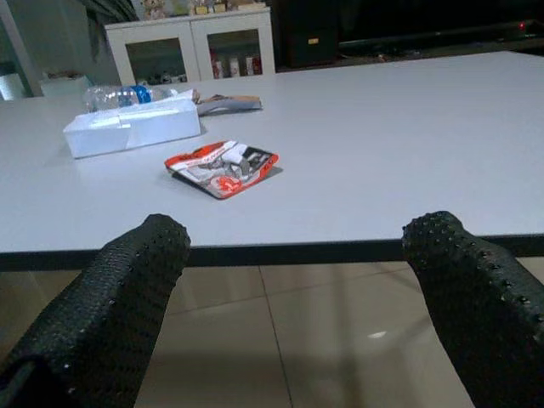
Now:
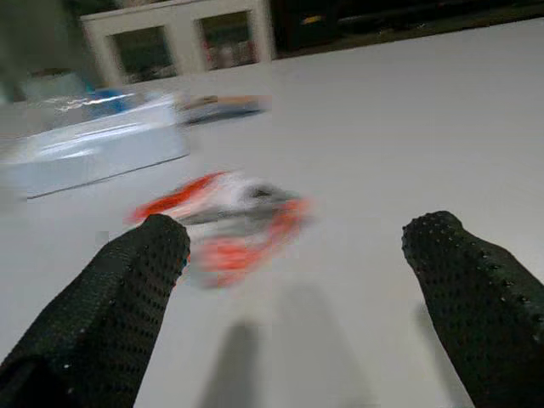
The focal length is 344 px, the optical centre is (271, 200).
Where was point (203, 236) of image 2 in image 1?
[212, 176]
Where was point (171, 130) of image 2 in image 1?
[191, 115]
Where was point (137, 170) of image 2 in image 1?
[162, 144]
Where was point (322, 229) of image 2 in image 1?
[297, 178]
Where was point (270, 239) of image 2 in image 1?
[261, 181]
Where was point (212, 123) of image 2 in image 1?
[221, 116]
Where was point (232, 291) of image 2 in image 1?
[233, 206]
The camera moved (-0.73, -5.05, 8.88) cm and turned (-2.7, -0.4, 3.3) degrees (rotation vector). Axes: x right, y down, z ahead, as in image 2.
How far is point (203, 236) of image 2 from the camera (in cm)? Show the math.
In image 1: (212, 176)
Lens distortion: small
Corrected for the turn = (212, 176) rotated by (2.7, 0.4, -3.3) degrees = (212, 163)
Parallax in y = 163 - 236 = -73 px
Pixels from centre = 163 - 200 = -37 px
Depth = (focal length × move down - pixels from centre × move ahead) / parallax = (344 × (-5.05) - (-37) × 8.88) / (-73) = (-1737.2 - (-328.56)) / (-73) = -1408.64 / (-73) = 19.3 cm
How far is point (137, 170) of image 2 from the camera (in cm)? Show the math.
In image 1: (162, 144)
Lens distortion: small
Corrected for the turn = (162, 144) rotated by (2.7, 0.4, -3.3) degrees = (160, 134)
Parallax in y = 134 - 170 = -36 px
Pixels from centre = 134 - 200 = -66 px
Depth = (focal length × move down - pixels from centre × move ahead) / parallax = (344 × (-5.05) - (-66) × 8.88) / (-36) = (-1737.2 - (-586.08)) / (-36) = -1151.12 / (-36) = 32.0 cm
